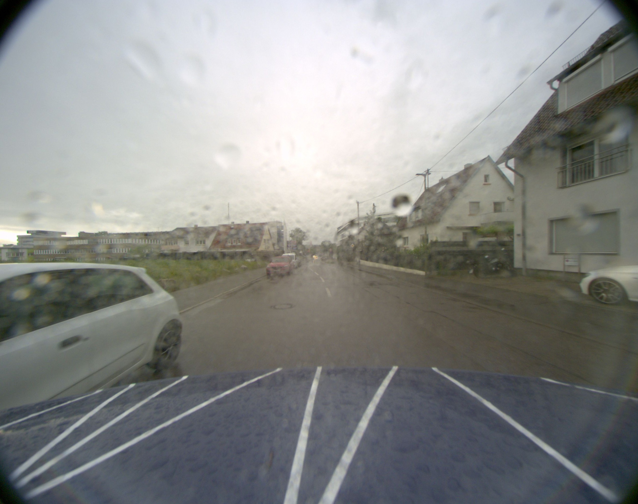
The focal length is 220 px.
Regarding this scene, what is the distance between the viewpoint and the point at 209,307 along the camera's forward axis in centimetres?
753

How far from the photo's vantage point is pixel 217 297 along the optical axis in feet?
30.0

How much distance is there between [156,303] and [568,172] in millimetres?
14600

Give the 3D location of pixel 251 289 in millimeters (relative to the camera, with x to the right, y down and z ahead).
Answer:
(-3410, 1738, 11141)

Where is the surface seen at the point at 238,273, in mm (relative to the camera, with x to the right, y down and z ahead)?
(-6947, 1556, 18940)

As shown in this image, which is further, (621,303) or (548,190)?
(548,190)

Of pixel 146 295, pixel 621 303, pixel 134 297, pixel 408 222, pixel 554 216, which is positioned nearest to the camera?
pixel 134 297

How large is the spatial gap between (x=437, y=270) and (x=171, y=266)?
24.1 m

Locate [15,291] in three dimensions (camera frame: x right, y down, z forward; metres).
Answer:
(-2.44, 0.29, 1.80)

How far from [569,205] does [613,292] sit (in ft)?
17.7

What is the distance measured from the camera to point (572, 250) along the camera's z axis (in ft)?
30.3

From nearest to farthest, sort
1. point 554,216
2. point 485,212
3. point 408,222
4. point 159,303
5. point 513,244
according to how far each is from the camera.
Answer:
point 159,303, point 554,216, point 513,244, point 485,212, point 408,222

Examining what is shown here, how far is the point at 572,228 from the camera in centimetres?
921

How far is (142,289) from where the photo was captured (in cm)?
317

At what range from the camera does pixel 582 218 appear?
29.1 ft

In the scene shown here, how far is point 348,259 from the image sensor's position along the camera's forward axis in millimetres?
46461

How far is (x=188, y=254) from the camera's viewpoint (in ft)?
153

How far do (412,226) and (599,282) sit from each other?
19.8 m

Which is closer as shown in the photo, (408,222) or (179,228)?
(408,222)

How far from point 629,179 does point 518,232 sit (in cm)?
427

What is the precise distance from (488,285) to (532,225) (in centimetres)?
447

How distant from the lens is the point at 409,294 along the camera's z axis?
854 cm

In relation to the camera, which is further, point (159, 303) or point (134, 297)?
point (159, 303)
